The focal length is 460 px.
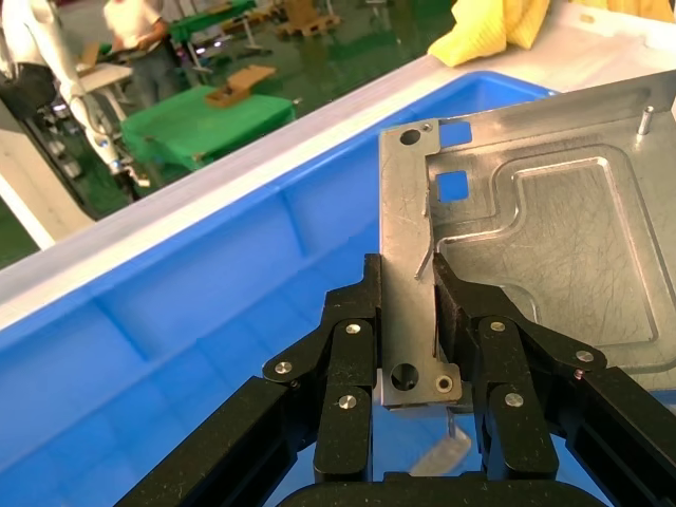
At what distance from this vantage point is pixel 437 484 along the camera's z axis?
70 millimetres

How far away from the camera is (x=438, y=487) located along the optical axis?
0.070 metres

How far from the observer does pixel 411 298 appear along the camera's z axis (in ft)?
0.519

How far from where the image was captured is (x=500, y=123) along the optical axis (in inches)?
7.75

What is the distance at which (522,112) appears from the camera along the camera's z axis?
0.194 m

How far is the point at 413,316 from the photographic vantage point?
0.508 feet

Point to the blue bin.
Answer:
(190,295)
